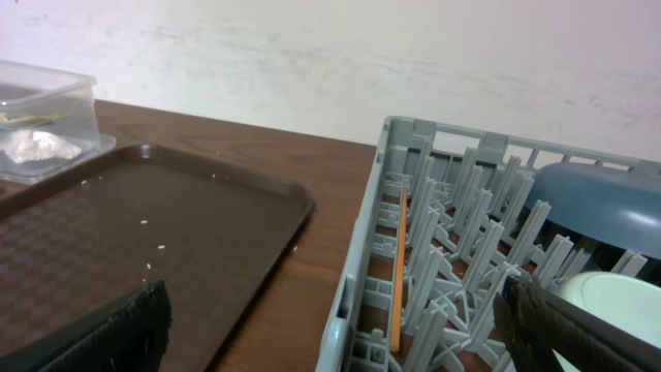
<question>Where along the depth axis is the wooden stick at 398,270, counting from the camera?
A) 314 mm B) 187 mm</question>
<answer>A</answer>
<question>What's farther from the viewpoint: the surface at 157,315 or the surface at 480,207?
A) the surface at 157,315 B) the surface at 480,207</question>
<answer>B</answer>
<question>What's the distance to the surface at 464,247 from the camera position?
A) 238 mm B) 162 mm C) 348 mm</question>
<answer>C</answer>
<question>Which is closer: the surface at 294,282, the surface at 143,216?
A) the surface at 143,216 B) the surface at 294,282</question>
<answer>B</answer>
<question>What's the length of the vector from the surface at 260,352 to the wooden stick at 398,270?
A) 140 mm B) 236 mm</question>
<answer>A</answer>
<question>how far between the surface at 294,282 and the surface at 157,315
A) 348 mm B) 237 mm</question>
<answer>B</answer>
<question>Distance of the surface at 544,187 from the lens?
A) 348 mm B) 175 mm</question>
<answer>A</answer>
<question>Where along the depth axis is the surface at 260,352, counting from the camera?
A) 142 mm B) 255 mm</question>
<answer>B</answer>
